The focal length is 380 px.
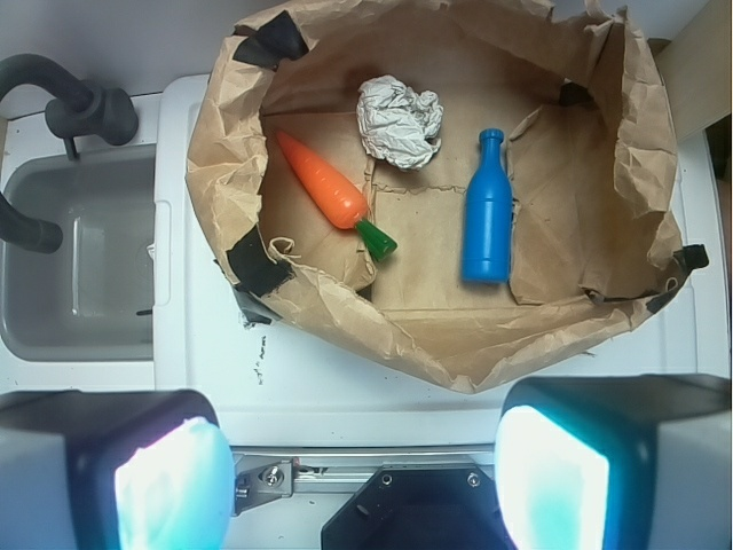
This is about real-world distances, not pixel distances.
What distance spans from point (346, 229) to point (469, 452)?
18.3cm

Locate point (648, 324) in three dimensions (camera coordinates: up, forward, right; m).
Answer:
(-0.033, 0.263, 0.221)

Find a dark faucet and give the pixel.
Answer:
(80, 109)

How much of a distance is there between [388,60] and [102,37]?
20.8 cm

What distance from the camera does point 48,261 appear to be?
0.350 metres

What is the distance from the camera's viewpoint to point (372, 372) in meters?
0.277

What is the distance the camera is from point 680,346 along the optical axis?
0.260 m

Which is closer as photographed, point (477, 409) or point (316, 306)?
point (316, 306)

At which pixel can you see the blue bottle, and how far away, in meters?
[488, 212], 0.255 meters

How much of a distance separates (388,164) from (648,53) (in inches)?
6.67

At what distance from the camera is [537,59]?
0.756 ft

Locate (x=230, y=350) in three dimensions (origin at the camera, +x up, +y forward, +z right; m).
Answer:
(-0.053, 0.286, -0.089)

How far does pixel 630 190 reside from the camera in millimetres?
186

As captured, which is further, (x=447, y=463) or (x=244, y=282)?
(x=447, y=463)

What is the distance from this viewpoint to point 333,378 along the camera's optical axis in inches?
10.95

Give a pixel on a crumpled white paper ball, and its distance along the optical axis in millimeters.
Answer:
[397,118], 247 millimeters

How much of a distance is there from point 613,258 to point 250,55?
0.831ft

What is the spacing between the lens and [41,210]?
1.129 feet

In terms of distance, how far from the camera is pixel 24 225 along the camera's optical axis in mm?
224

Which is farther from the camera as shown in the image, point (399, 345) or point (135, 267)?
point (135, 267)

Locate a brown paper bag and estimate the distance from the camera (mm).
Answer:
[229,149], 188 mm
